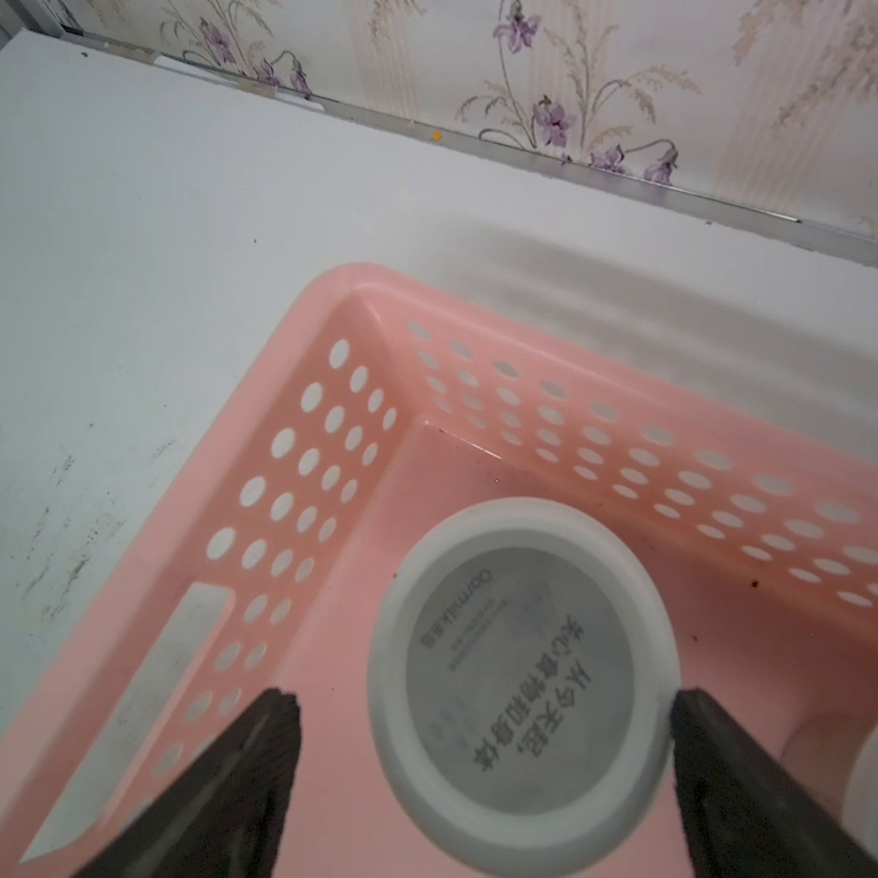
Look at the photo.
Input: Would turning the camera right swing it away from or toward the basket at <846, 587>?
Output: Toward
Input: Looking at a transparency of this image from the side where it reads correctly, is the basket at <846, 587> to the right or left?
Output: Right
